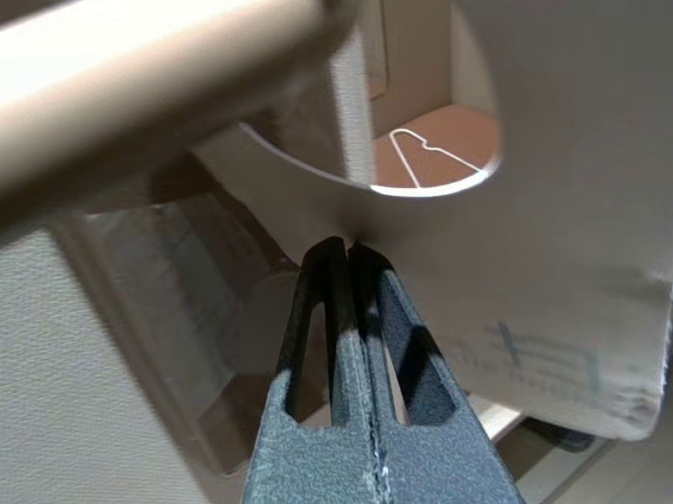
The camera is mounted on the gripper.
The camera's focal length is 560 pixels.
Which is closer to the camera if you compare point column 167, row 425 and point column 619, row 478?
=> Closer: point column 167, row 425
Quick one: point column 147, row 338 or point column 128, row 466, which is farther out from the camera?
=> I'd go with point column 128, row 466.
Estimate the real-world distance between point column 167, row 425 and point column 619, row 478.
=> Looks like 105.9 centimeters.
How far off is point column 84, row 393 from whoever took this picture?
=> Close to 15.5 centimeters.
